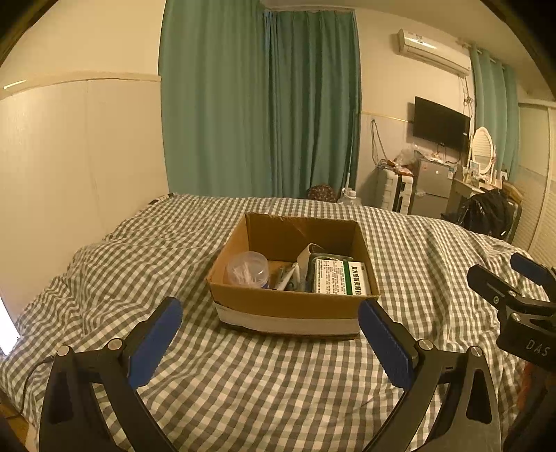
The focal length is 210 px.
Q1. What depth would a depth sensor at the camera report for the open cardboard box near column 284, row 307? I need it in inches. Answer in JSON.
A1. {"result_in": 10.0}

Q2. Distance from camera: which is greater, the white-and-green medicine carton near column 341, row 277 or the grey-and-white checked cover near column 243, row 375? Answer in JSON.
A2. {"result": "white-and-green medicine carton"}

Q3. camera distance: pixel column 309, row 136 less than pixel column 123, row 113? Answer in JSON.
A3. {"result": false}

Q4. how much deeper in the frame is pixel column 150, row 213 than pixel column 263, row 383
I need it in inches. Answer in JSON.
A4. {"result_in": 14.6}

